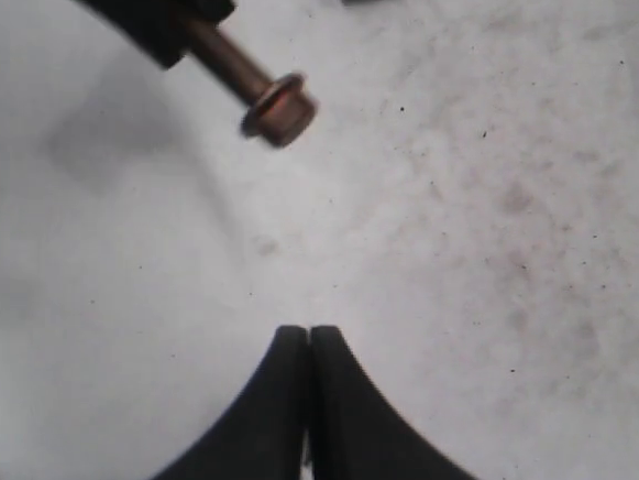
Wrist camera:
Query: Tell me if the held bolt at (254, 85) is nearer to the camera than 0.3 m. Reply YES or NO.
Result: YES
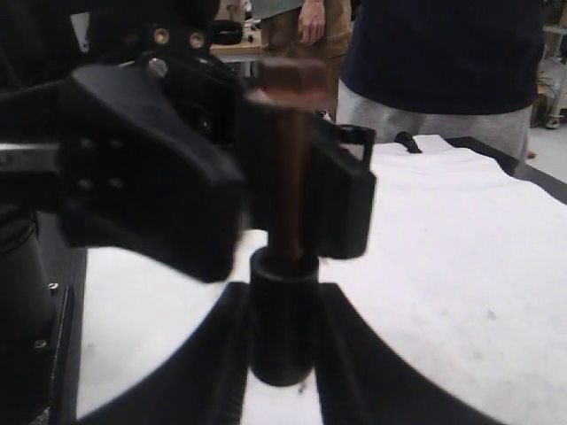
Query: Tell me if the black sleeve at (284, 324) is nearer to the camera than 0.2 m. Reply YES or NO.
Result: YES
